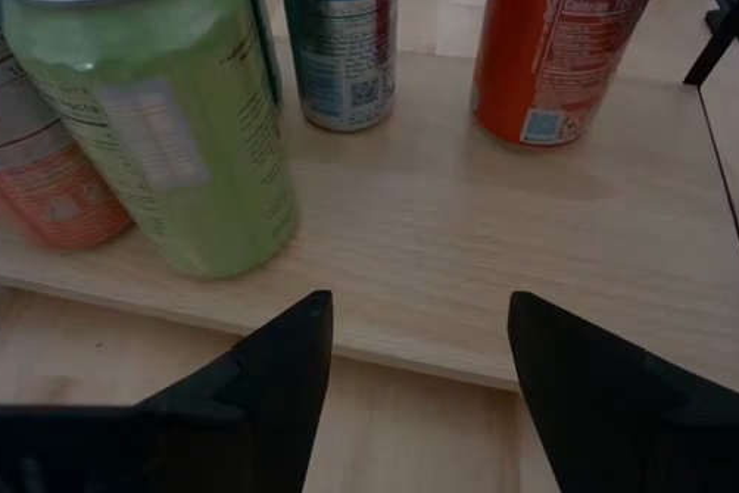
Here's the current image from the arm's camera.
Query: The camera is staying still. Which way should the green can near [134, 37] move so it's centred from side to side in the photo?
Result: right
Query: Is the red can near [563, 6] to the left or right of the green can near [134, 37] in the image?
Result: right
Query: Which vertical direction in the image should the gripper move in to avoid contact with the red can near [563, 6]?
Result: down
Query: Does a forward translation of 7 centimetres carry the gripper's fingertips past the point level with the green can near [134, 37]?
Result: yes
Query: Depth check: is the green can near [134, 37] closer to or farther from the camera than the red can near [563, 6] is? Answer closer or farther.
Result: closer
